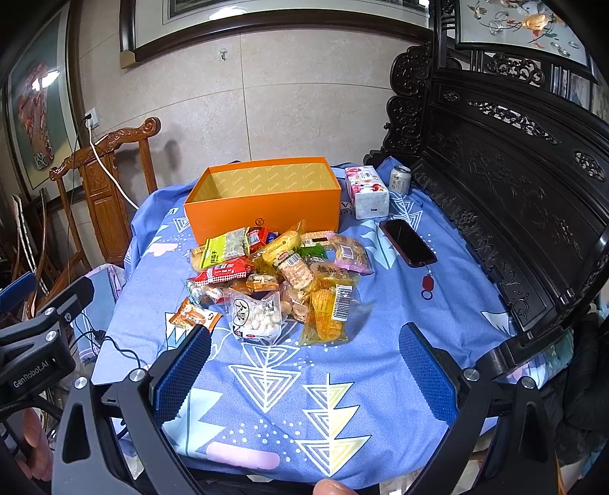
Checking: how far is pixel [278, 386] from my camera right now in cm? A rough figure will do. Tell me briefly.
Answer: Roughly 29cm from the viewpoint.
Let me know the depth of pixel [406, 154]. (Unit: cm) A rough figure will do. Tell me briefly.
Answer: Approximately 65cm.
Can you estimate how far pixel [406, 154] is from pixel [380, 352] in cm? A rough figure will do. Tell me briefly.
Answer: Roughly 62cm.
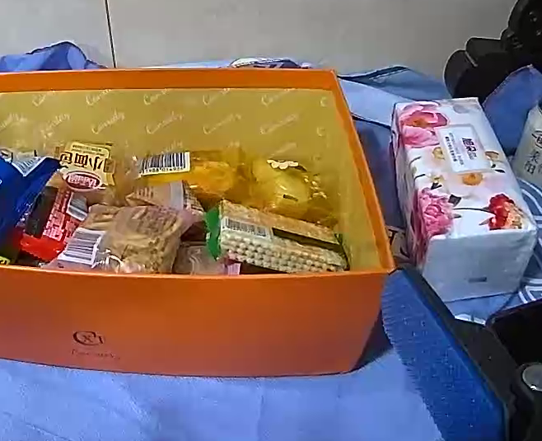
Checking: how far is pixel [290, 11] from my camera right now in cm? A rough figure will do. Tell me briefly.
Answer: Roughly 52cm from the viewpoint.
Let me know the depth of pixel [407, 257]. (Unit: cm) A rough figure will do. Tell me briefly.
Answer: Approximately 42cm.
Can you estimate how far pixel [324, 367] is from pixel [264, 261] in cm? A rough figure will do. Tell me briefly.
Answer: Roughly 8cm.
